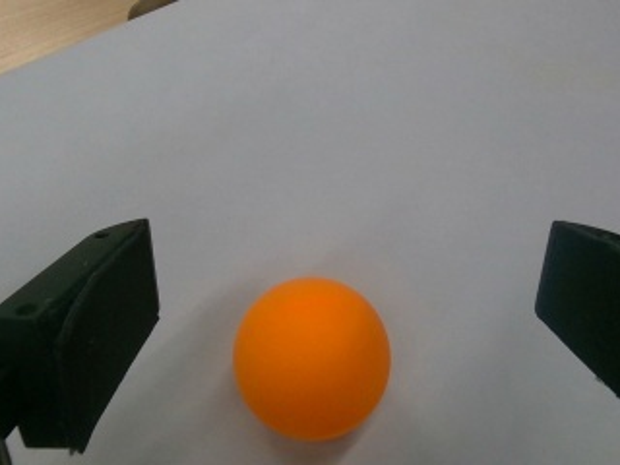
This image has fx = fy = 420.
Measured in 3D, the distance from the orange ball at (310, 357) to pixel (446, 219) is 9.0 centimeters.
The distance from the camera to pixel (613, 256) is 8.0 centimeters.
Pixel (446, 219) sits 16.2 centimeters from the camera.
In the depth comparison of pixel (247, 194) and the orange ball at (310, 357), the closer one is the orange ball at (310, 357).
Pixel (28, 194) appears at a camera distance of 14.5 centimeters.
Of pixel (613, 49) and pixel (248, 254), the camera is farther from pixel (613, 49).
